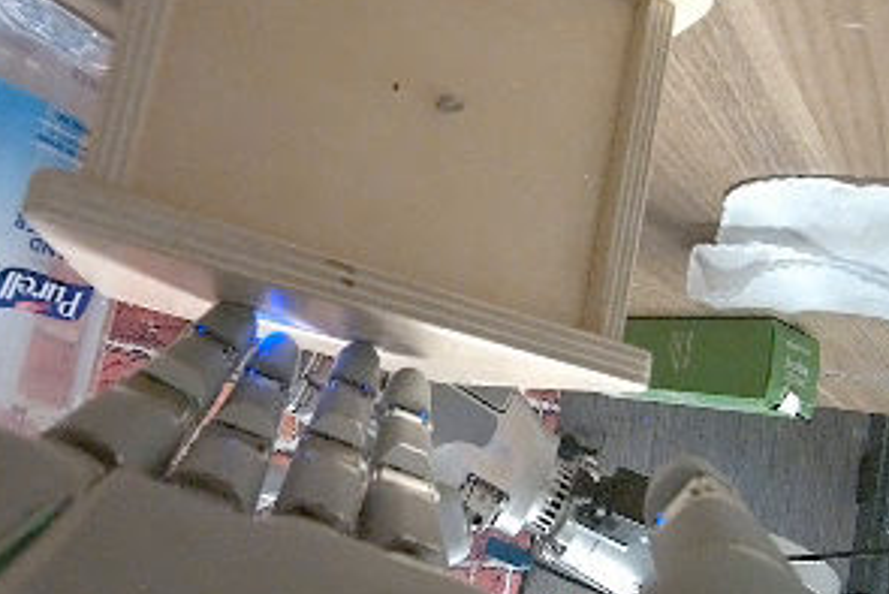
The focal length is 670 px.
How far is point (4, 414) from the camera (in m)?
0.28
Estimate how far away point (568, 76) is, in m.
0.17
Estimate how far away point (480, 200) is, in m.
0.16
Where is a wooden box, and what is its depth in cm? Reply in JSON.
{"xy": [408, 13], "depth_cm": 15.3}
